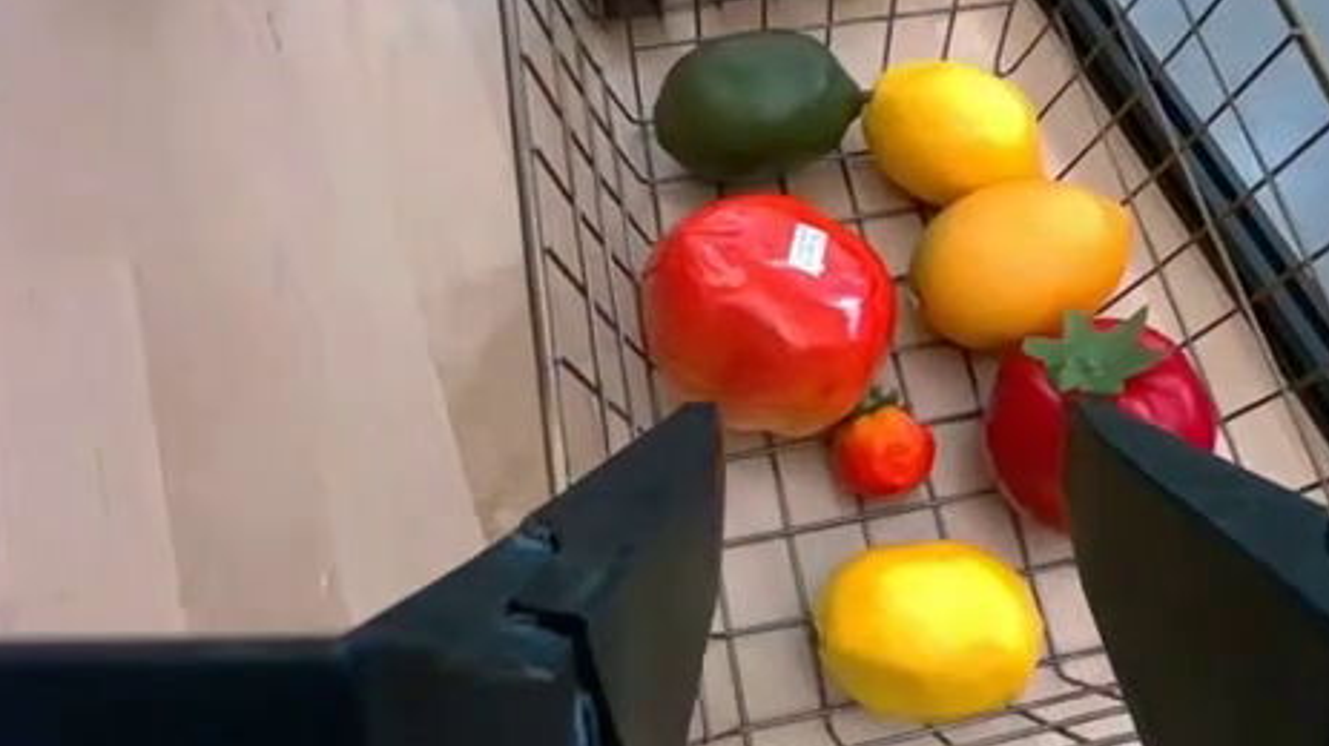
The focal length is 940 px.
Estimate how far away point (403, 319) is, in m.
0.340
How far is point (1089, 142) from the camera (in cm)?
39.3
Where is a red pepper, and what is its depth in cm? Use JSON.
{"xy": [767, 311], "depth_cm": 28.1}
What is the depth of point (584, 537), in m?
0.073
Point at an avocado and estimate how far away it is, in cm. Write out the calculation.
Position in the image: (756, 101)
Endpoints: (652, 128), (854, 83)
Span in pixels = √((854 − 652)² + (128 − 83)²) = 207 px
Real span ≈ 7.9 cm
Distance from the camera = focal length × real span ÷ span in pixels = 940 × 7.9 ÷ 207 = 35.9 cm
